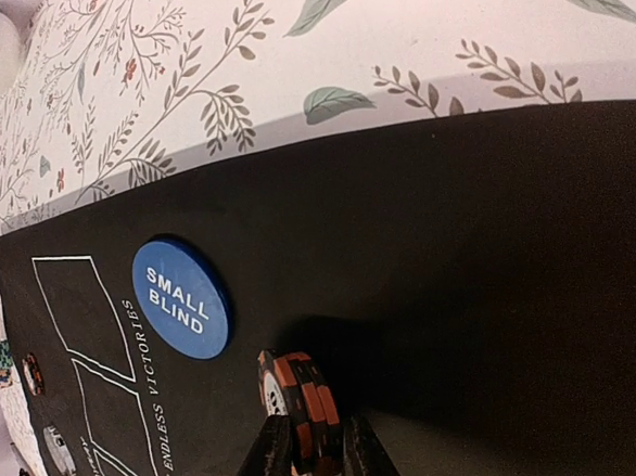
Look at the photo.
Q: For my depth test, please say which of the spot at pixel (576, 223) and the spot at pixel (183, 138) is the farther object.
A: the spot at pixel (183, 138)
Q: For my depth test, please say which of the spot at pixel (3, 162) and the spot at pixel (498, 420) is the farther object.
A: the spot at pixel (3, 162)
Q: For my depth test, please say which of the spot at pixel (314, 240) and the spot at pixel (88, 56) is the farther object.
A: the spot at pixel (88, 56)
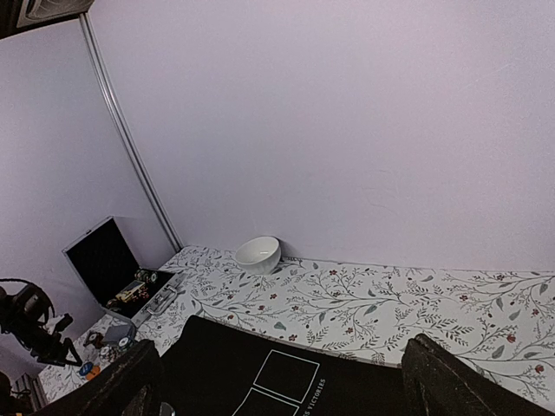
Q: For my depth test, please say which of the spot at pixel (374, 227) and the spot at pixel (148, 315) is the farther object.
A: the spot at pixel (148, 315)
Q: For my depth test, please say which of the spot at pixel (427, 68) and the spot at pixel (348, 169) is the farther object.
A: the spot at pixel (348, 169)
Q: For my depth test, please say which of the spot at pixel (270, 107) and the spot at pixel (290, 196) is the farther object.
A: the spot at pixel (290, 196)
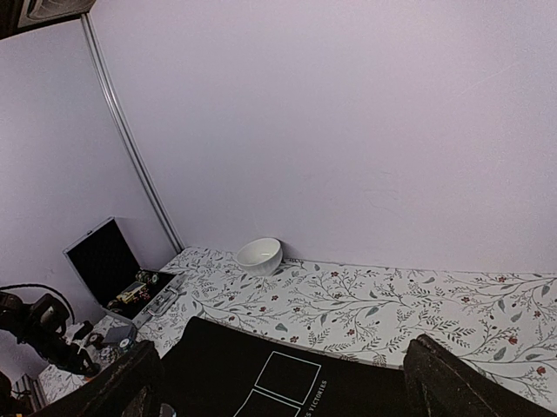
Q: For my depth test, please say which of the spot at pixel (329, 393) and the spot at pixel (164, 263) is the farther object.
A: the spot at pixel (164, 263)
Q: For my depth test, please say which of the spot at pixel (183, 134) and the spot at pixel (323, 213) is the farther object.
A: the spot at pixel (183, 134)
Q: For my depth test, please say which of the spot at pixel (131, 250) and the spot at pixel (166, 370) is the farther object.
A: the spot at pixel (131, 250)
